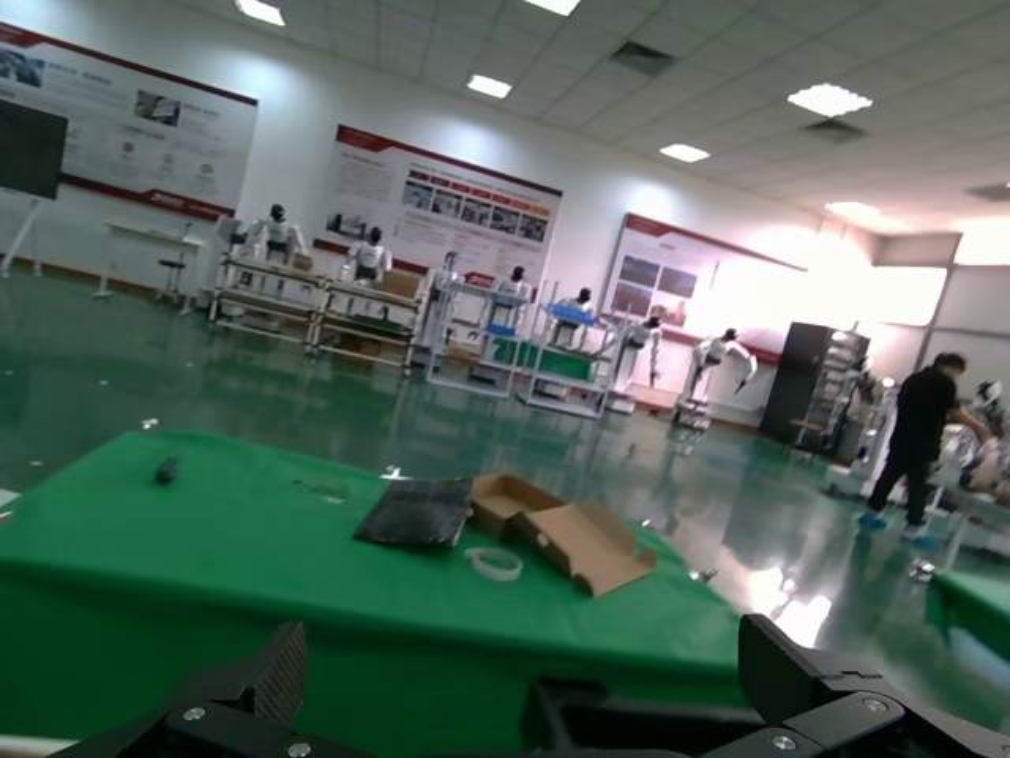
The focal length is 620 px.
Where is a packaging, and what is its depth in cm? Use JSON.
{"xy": [576, 536], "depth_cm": 120.4}
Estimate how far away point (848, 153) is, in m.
6.932
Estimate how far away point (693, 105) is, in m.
6.730
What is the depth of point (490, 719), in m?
0.874
